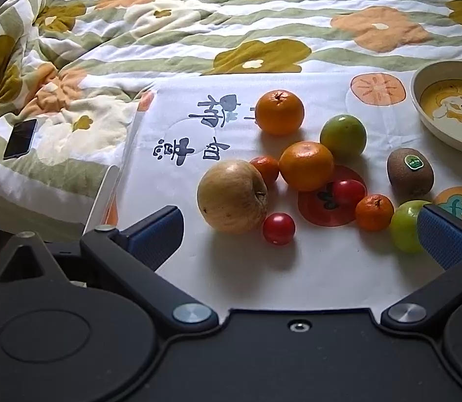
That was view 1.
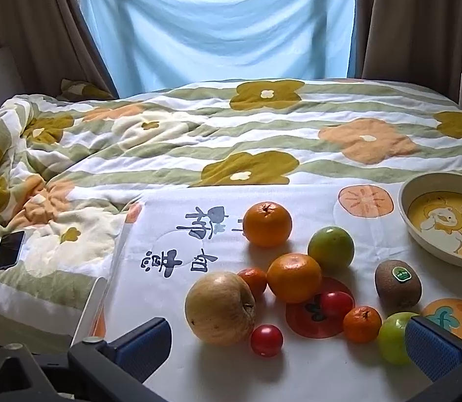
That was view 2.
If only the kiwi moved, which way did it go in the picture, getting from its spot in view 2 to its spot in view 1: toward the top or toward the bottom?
Toward the top.
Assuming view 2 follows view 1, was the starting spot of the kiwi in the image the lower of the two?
No.
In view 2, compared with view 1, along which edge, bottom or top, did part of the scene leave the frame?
Bottom.
